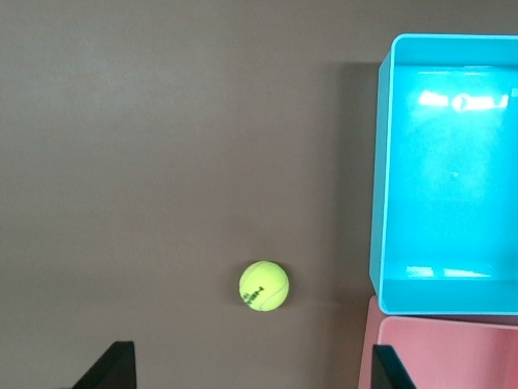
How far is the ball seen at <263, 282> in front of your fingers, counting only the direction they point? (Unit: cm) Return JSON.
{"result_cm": 33}
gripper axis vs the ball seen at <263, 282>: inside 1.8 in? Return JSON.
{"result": false}
